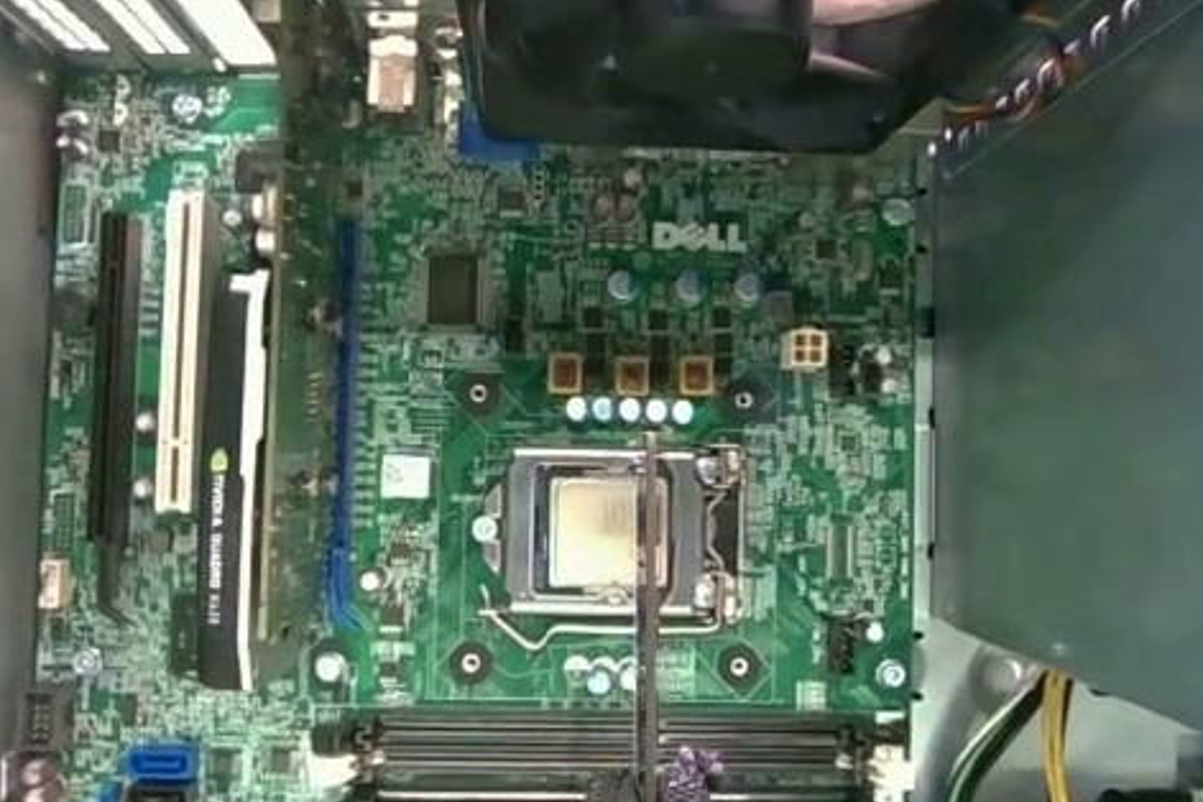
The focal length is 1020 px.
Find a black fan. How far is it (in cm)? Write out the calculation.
Location: (782, 19)
Endpoints: (467, 40), (1026, 3)
Apparent span = √((1026 - 467)² + (40 - 3)²) = 560 px
Actual span ≈ 9.8 cm
Depth = focal length × actual span / apparent span = 1020 × 9.8 / 560 = 17.9 cm
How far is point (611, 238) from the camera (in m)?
0.290
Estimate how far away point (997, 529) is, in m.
0.257
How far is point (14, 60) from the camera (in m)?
0.264
